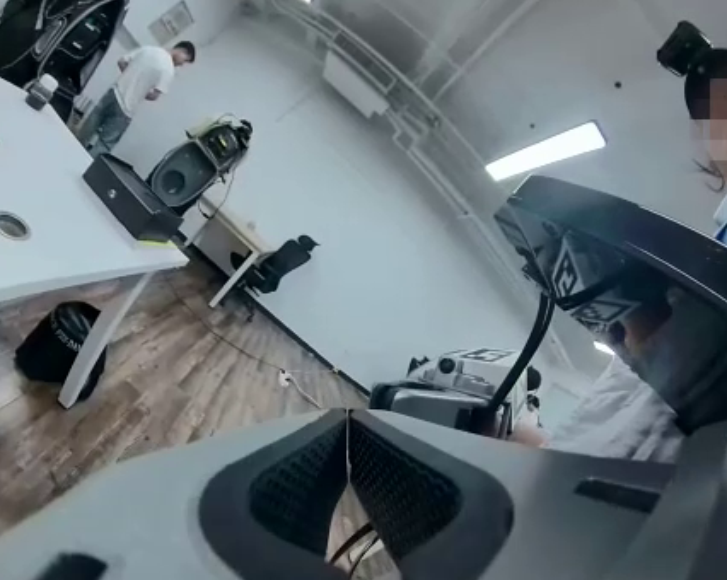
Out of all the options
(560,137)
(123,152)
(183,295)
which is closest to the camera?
(560,137)

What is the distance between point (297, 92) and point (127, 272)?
11.698ft

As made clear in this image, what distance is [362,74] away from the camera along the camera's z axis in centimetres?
236.9

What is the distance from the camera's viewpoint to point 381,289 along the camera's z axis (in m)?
3.415

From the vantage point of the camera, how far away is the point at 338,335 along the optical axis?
11.059ft

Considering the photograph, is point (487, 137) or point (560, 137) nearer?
point (560, 137)

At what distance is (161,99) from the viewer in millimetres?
2400

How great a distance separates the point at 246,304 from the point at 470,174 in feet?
10.501

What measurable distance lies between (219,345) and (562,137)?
2.986 metres

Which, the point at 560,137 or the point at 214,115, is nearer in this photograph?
the point at 560,137

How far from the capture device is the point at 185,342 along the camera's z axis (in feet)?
5.012

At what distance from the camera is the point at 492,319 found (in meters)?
3.864

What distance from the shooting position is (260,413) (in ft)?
5.154

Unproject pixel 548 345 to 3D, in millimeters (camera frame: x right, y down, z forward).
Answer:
(3242, 969, 3983)

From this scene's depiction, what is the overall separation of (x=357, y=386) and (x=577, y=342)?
3.939 metres

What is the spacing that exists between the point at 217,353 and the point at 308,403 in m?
0.923

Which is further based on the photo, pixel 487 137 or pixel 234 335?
pixel 487 137

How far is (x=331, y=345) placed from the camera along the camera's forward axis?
337.1 cm

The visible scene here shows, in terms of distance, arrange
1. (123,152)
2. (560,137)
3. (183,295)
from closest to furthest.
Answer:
(560,137)
(183,295)
(123,152)

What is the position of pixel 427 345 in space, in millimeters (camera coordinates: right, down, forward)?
(933, 807, 3680)

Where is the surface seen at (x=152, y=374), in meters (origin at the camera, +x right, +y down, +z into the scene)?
(-1.107, 0.453, 1.092)

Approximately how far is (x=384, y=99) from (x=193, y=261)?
9.344 ft

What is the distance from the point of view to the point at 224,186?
280.9 cm
